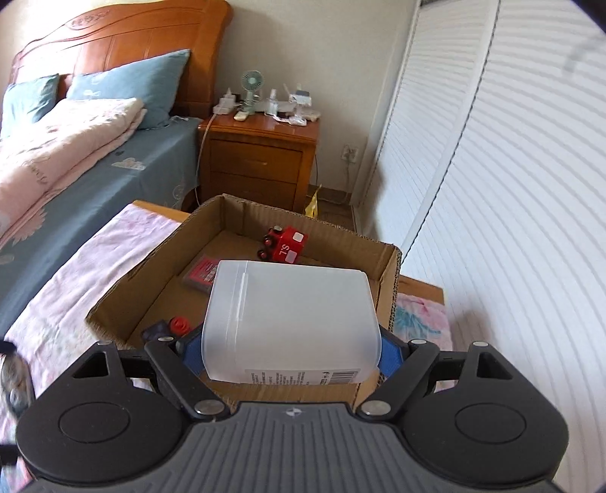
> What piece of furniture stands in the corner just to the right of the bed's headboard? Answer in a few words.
A wooden nightstand
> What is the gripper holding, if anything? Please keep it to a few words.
A translucent white plastic container
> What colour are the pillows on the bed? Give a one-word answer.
Blue
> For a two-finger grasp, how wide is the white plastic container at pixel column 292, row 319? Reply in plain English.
Around 7.4 cm across.
